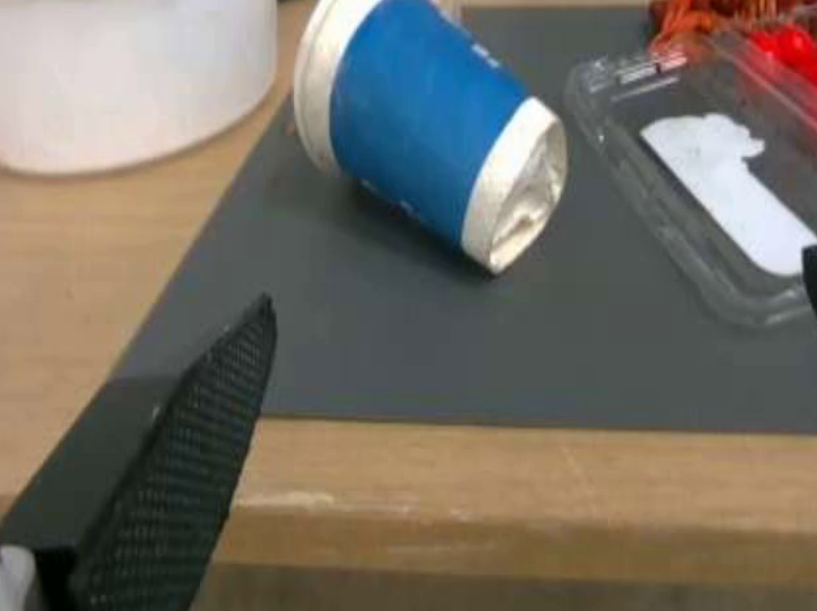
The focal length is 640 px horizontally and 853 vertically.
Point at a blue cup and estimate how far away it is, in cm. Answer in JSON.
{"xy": [429, 132], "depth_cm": 27.5}
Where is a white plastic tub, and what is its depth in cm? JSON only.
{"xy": [76, 22], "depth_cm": 31.8}
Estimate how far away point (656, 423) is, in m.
0.225
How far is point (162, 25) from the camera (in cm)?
34.0
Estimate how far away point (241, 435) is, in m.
0.105
